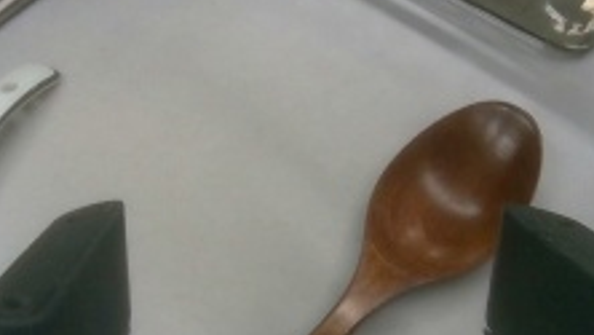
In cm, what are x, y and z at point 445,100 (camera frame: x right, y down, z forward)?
(5.2, -2.3, 21.2)

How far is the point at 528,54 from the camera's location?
22.2 centimetres

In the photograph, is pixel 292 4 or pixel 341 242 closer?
pixel 341 242

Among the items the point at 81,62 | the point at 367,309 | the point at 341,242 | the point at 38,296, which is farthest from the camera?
the point at 81,62

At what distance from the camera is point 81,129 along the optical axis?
0.208m

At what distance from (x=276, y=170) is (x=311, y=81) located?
4.0 centimetres

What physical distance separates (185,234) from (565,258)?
0.127 m

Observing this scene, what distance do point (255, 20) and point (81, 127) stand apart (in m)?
0.081

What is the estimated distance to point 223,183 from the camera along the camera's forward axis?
195 mm

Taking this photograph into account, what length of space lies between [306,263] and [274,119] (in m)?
0.057

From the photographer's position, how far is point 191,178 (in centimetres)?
19.6

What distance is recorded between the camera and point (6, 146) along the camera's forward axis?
205 mm

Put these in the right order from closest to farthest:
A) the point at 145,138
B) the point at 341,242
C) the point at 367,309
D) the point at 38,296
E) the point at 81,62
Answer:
the point at 38,296 < the point at 367,309 < the point at 341,242 < the point at 145,138 < the point at 81,62

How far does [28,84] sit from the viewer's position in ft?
0.684

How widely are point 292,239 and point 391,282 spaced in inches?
1.40

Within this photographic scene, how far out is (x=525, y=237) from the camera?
9.0 centimetres

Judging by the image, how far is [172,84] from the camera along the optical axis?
0.219 m

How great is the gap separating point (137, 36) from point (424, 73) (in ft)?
0.370

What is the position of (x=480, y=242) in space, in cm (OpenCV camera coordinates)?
(5.2, 2.2, 16.9)

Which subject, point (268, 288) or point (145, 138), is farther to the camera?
point (145, 138)

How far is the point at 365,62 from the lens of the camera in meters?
0.222

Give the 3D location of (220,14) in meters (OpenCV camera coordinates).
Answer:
(-0.031, -0.062, 0.238)

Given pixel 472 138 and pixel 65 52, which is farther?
pixel 65 52
